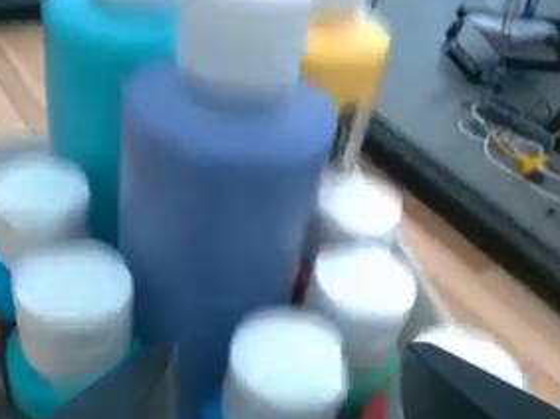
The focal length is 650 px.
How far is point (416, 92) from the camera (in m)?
2.480
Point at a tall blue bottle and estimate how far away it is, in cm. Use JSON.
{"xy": [229, 130], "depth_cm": 13.4}
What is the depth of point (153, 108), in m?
0.137
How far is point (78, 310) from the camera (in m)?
0.141
